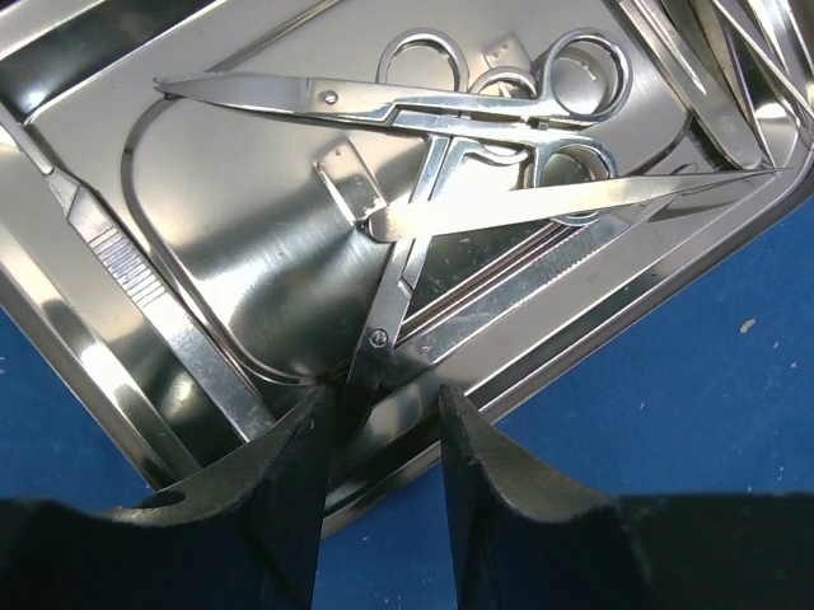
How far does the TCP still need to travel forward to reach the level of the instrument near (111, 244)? 2.7 cm
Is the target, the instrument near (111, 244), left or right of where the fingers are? left
